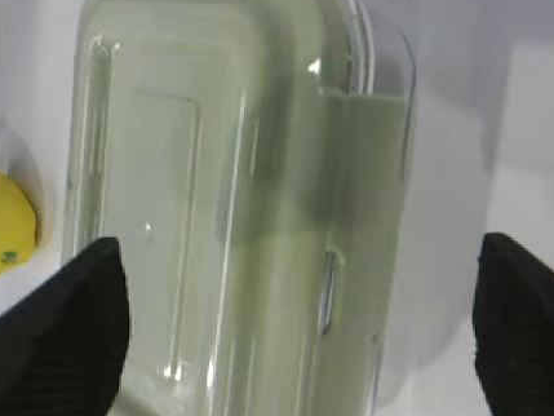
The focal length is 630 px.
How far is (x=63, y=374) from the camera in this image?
9.5 centimetres

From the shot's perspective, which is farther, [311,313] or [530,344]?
[311,313]

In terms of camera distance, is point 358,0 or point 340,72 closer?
point 340,72

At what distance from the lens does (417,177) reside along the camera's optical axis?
176 millimetres

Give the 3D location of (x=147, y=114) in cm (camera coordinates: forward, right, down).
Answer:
(16.0, -3.3, -2.4)

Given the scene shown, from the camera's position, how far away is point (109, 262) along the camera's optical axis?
110 millimetres

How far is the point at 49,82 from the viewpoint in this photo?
0.322 meters

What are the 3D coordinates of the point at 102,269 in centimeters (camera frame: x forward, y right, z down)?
(10.7, -2.8, 1.0)

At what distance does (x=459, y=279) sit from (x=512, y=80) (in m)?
0.054

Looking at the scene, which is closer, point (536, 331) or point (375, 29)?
point (536, 331)

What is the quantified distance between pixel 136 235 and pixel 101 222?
0.061ft

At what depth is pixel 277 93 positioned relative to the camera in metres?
0.130

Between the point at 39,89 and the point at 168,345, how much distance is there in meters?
0.216

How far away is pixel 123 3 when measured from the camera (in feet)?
0.536

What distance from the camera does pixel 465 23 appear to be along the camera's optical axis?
16.1 centimetres

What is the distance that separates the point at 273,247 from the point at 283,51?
41 mm

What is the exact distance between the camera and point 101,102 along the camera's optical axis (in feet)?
0.579

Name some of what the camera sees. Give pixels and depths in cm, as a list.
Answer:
- lunch box (230,207): 14.0 cm
